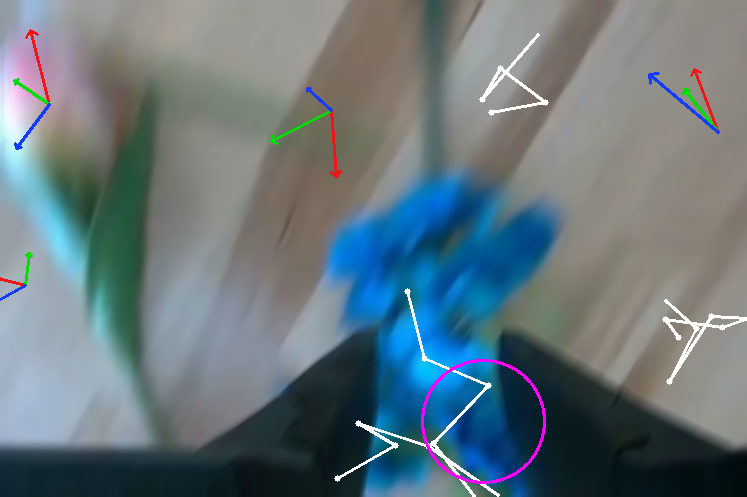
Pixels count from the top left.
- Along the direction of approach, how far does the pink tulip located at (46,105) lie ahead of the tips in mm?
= 92
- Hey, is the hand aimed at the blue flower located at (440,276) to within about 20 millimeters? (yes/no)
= Yes.
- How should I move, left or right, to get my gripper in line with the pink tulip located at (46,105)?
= left
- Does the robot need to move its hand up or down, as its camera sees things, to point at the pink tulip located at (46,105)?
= up
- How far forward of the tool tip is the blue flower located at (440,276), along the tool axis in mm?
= 68
